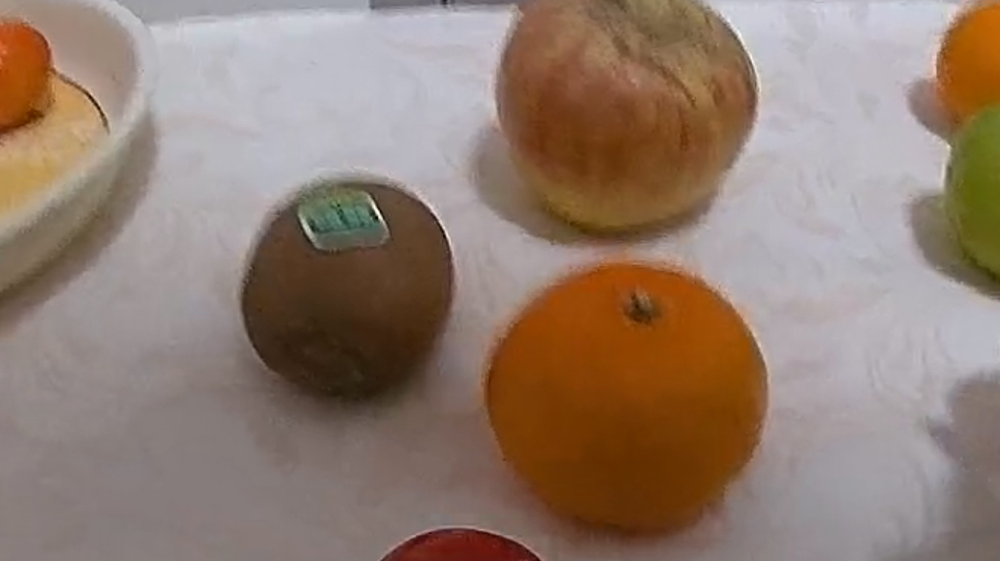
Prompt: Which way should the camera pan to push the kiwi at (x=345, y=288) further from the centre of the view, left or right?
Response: right

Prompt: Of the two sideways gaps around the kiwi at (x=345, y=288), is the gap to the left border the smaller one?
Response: yes

